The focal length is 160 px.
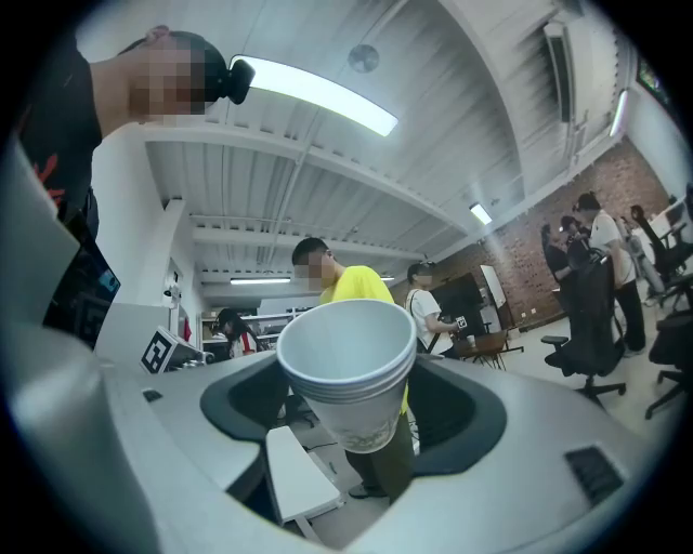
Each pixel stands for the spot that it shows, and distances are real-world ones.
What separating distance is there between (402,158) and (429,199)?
109.6 centimetres

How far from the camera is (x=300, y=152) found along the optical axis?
1.261 meters

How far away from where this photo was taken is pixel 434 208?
8.383ft

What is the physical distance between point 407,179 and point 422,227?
156.5 cm

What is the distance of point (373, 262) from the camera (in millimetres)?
4507

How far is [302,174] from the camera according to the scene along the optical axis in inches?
67.09

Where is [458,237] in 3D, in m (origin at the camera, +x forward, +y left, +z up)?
(3.870, -2.938, 0.939)

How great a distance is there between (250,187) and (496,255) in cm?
486.6

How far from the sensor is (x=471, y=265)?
3.576 meters

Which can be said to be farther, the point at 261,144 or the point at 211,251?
the point at 211,251

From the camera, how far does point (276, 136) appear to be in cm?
117.3

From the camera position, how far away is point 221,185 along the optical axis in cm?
146.8

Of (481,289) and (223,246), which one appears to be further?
(481,289)

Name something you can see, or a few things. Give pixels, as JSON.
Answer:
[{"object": "cups", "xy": [350, 369]}]

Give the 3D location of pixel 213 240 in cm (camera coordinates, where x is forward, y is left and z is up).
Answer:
(197.8, 195.7, 46.4)

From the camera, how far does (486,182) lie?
87.62 inches

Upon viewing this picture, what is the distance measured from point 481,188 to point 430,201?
1122 mm

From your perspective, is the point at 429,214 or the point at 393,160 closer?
the point at 393,160
